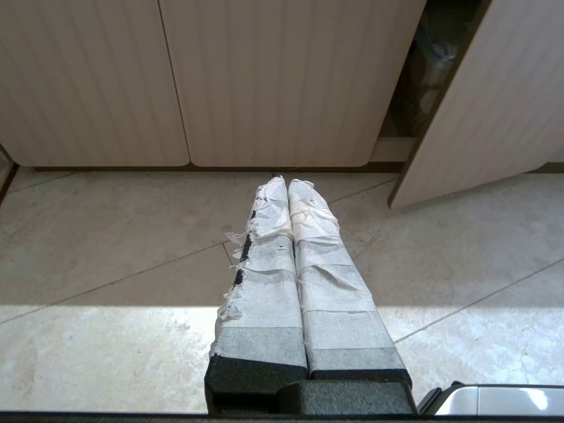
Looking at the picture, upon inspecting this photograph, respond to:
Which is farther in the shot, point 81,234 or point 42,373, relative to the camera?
point 81,234

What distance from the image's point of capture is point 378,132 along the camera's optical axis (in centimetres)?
86.8

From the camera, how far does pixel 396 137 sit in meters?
0.93

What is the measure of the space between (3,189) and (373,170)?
94.4cm

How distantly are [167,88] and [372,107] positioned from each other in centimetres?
41.5

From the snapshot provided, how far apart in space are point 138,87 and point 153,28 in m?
0.13

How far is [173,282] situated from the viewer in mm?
801

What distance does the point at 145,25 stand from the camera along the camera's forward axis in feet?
2.06

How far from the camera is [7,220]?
866 millimetres

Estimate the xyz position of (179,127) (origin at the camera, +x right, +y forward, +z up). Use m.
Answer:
(-0.224, 0.821, 0.183)

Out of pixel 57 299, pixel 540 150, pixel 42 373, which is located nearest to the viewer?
pixel 42 373

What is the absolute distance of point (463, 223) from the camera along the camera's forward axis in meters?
0.94

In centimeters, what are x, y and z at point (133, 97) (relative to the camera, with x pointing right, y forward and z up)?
(-29.9, 74.8, 22.9)

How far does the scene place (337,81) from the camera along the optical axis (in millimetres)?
747

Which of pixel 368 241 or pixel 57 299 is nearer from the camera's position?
pixel 57 299

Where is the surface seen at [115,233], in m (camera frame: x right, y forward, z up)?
(-0.389, 0.865, -0.052)

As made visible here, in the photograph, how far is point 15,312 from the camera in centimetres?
73.7

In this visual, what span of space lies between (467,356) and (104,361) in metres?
0.69

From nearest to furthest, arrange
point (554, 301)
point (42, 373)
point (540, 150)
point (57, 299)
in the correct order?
point (42, 373) < point (57, 299) < point (554, 301) < point (540, 150)

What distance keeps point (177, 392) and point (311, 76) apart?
0.64 meters

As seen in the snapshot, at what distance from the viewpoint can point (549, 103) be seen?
78.3cm

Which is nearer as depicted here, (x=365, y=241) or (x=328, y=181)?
(x=365, y=241)

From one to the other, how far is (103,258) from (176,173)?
288 millimetres
